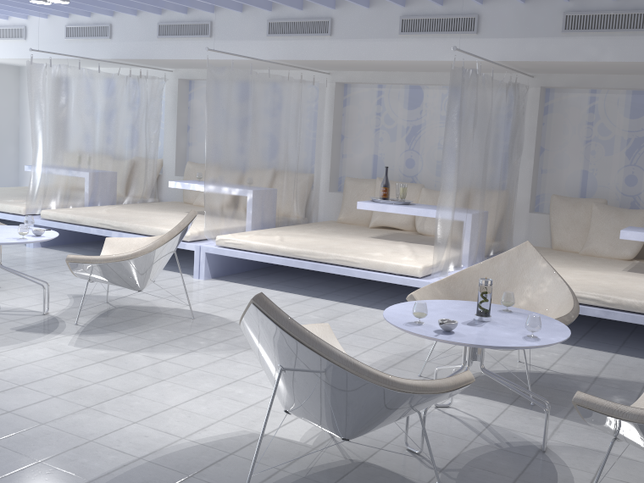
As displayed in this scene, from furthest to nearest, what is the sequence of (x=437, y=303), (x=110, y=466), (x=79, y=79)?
(x=79, y=79) → (x=437, y=303) → (x=110, y=466)

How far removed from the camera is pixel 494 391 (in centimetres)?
405

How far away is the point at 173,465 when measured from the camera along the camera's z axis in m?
2.97

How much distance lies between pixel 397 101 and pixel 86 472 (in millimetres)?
5774

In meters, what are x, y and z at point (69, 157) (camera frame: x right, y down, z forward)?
(-2.66, -0.89, 7.95)

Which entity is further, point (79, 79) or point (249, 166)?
point (79, 79)

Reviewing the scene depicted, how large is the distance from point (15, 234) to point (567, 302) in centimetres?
354

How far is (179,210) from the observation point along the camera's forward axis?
27.0 feet

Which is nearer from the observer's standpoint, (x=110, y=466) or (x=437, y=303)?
(x=110, y=466)

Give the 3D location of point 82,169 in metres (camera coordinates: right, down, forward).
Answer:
(-2.58, -0.78, 8.16)

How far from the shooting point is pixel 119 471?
114 inches

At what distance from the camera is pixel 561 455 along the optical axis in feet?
10.7

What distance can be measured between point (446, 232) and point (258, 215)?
7.61 feet

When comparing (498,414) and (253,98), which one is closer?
(498,414)

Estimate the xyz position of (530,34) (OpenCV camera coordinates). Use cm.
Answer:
(166, -165, 593)

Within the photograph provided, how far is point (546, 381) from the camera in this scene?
427 cm

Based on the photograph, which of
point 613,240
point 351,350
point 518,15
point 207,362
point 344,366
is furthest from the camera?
point 613,240

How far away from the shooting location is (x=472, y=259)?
598cm

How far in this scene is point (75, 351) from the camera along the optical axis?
435 centimetres

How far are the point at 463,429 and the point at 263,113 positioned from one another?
4310 mm

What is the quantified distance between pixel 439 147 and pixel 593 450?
4749 mm

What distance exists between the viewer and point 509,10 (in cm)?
599

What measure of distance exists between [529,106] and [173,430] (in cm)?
495
